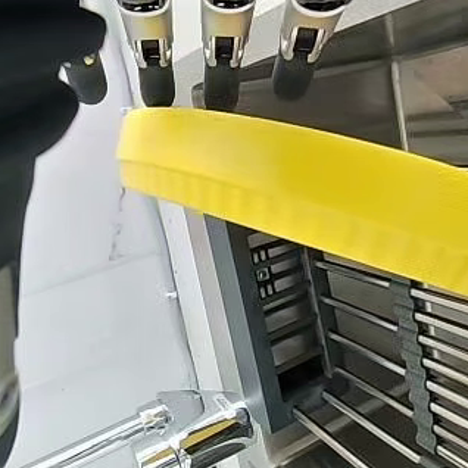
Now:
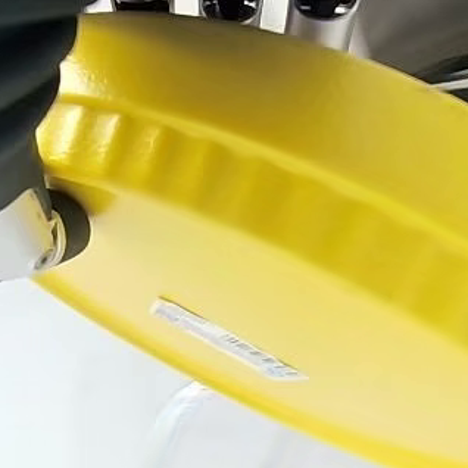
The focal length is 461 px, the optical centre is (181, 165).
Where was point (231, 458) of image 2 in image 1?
out of view
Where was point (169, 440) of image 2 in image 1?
out of view
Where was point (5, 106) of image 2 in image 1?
on the gripper
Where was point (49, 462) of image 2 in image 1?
out of view
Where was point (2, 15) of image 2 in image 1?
on the gripper
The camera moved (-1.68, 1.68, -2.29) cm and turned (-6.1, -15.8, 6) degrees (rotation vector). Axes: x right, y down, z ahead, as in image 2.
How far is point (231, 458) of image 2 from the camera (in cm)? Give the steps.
Same point in image 1: out of view, so can't triangulate
Estimated depth ≈ 55.2 cm
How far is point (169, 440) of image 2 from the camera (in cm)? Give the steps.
Same point in image 1: out of view, so can't triangulate
Estimated depth ≈ 53.9 cm
